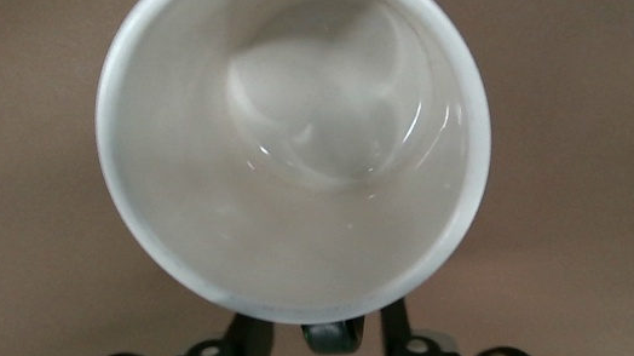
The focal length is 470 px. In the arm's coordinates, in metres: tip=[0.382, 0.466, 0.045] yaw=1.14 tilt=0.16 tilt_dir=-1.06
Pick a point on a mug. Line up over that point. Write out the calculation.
Mug: pixel (294, 128)
Going straight down, the gripper lands at: (325, 306)
Gap right in the image ≈ -0.017 m
Gap up in the image ≈ 0.055 m
Image right, in the arm's axes = (cos(yaw), sin(yaw)) = (cos(1.14), sin(1.14)) = (0.418, 0.909)
Image up, in the arm's axes = (-sin(yaw), cos(yaw)) = (-0.909, 0.418)
Move = gap right · image right + gap up · image up = -0.017 · (0.418, 0.909) + 0.055 · (-0.909, 0.418) = (-0.057, 0.008) m
Goal = tip + move = (0.382, 0.466) + (-0.057, 0.008) = (0.325, 0.474) m
Distance to move = √((-0.057)² + 0.008²) = 0.058 m
Lined up already (within 0.02 m)? 0.058 ≥ 0.02, so no
